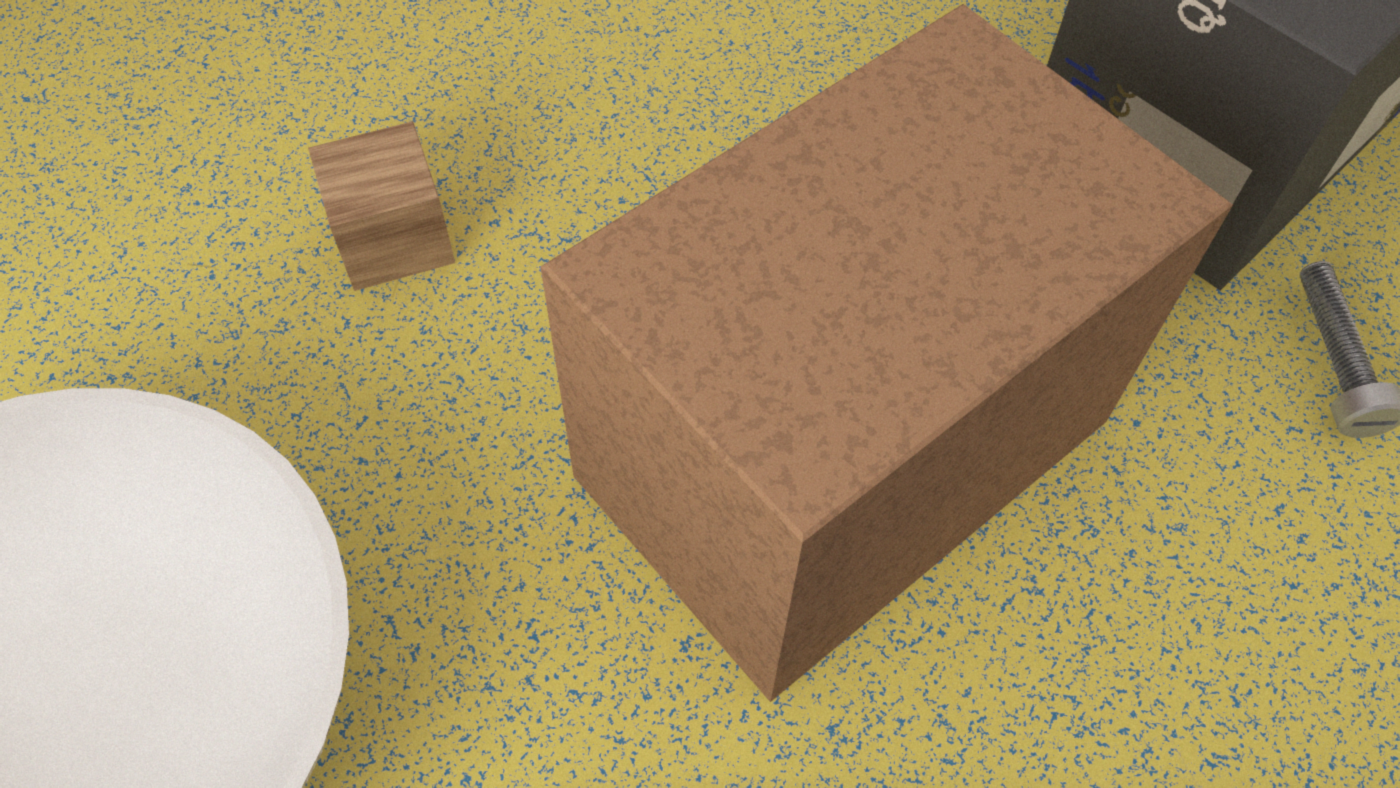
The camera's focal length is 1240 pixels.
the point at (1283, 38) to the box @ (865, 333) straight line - 12 cm.
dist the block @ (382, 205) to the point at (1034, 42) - 19 cm.
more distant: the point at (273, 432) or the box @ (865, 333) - The point at (273, 432).
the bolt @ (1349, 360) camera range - 29 cm.
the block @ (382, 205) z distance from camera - 29 cm.
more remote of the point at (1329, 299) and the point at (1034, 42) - The point at (1034, 42).
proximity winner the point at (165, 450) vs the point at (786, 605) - The point at (786, 605).
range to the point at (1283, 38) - 26 cm.
